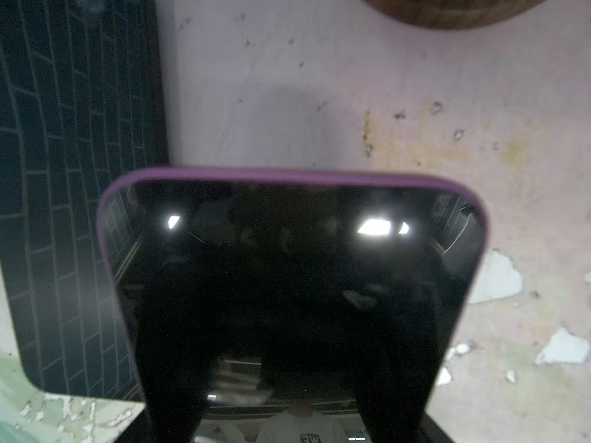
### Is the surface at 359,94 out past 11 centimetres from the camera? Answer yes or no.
no

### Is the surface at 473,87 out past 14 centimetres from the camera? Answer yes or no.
no

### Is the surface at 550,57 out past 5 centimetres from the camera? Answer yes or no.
yes

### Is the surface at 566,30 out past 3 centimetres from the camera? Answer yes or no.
yes

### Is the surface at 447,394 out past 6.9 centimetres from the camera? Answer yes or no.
yes

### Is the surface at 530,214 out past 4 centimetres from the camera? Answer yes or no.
yes

